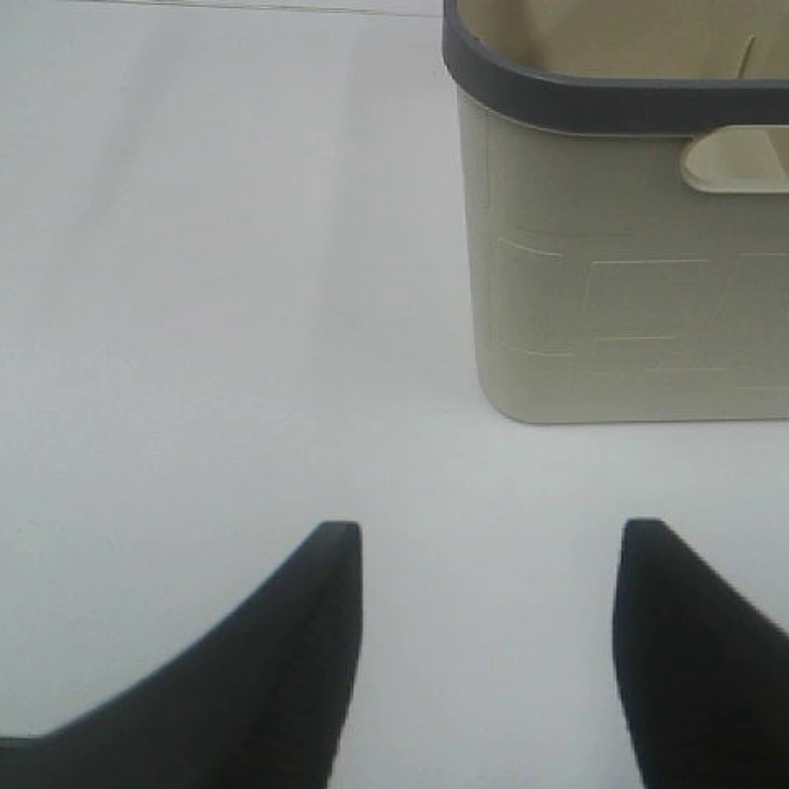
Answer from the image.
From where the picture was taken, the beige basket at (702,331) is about 33 cm away.
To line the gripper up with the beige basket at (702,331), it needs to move 9 cm right.
